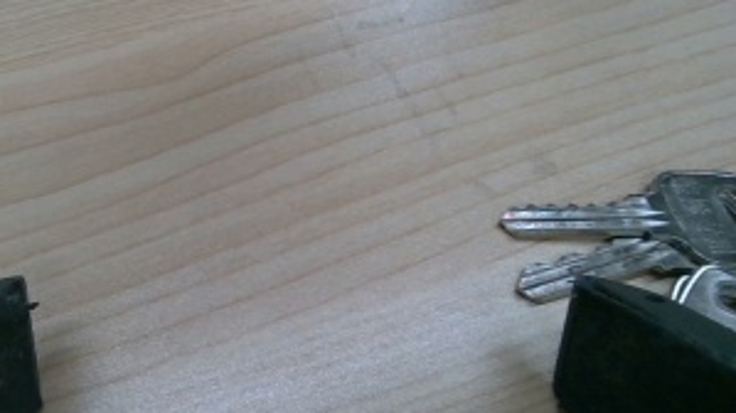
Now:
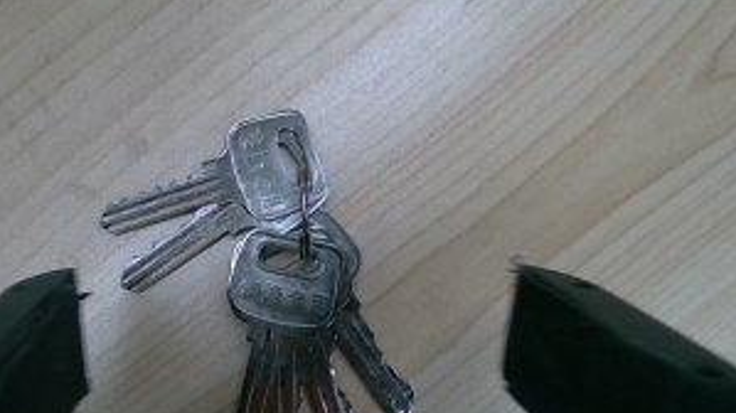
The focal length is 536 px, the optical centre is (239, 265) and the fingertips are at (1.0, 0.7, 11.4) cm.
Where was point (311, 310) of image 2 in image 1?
out of view
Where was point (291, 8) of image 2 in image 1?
[718, 96]
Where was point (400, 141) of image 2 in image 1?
out of view
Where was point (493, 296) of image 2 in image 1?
out of view
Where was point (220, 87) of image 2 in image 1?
[637, 141]
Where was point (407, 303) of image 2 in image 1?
out of view
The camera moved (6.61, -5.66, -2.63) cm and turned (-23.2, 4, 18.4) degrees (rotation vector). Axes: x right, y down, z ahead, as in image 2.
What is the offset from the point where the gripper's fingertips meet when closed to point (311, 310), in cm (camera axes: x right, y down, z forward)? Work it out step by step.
Match in image 1: out of view, so can't triangulate
Depth ≈ 12.2 cm
Right of the camera = (x − centre x) × depth ÷ focal length = (311 − 239) × 12.2 ÷ 536 = 1.6 cm
Down from the camera = (y − centre y) × depth ÷ focal length = (310 − 265) × 12.2 ÷ 536 = 1.0 cm
Offset = (right, down, depth) − fingertips = (1.6, 1.0, 12.2) − (1.0, 0.7, 11.4) = (0.6, 0.3, 0.8) cm
Would the fingertips close on that exact spot? maybe
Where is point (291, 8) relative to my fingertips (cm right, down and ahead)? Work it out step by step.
Match in image 1: (718, 96)
Lens distortion: small
With the camera's turn undone = (718, 96) rotated by (23.2, -4, -18.4) degrees = (660, -367)
Shift in y = -367 − 8 = -375 px
Pixels from centre = -367 − 265 = -632 px
Depth = (focal length × move down − pixels from centre × move ahead) ÷ shift = (536 × (-5.66) − (-632) × (-2.63)) ÷ (-375) = (-3033.76 − 1662.16) ÷ (-375) = -4695.92 ÷ (-375) = 12.5 cm
Right of the camera = (x − centre x) × depth ÷ focal length = (291 − 239) × 12.5 ÷ 536 = 1.2 cm
Down from the camera = (y − centre y) × depth ÷ focal length = (8 − 265) × 12.5 ÷ 536 = -6.0 cm
Offset = (right, down, depth) − fingertips = (1.2, -6.0, 12.5) − (1.0, 0.7, 11.4) = (0.2, -6.7, 1.1) cm
Would the fingertips close on that exact spot? no
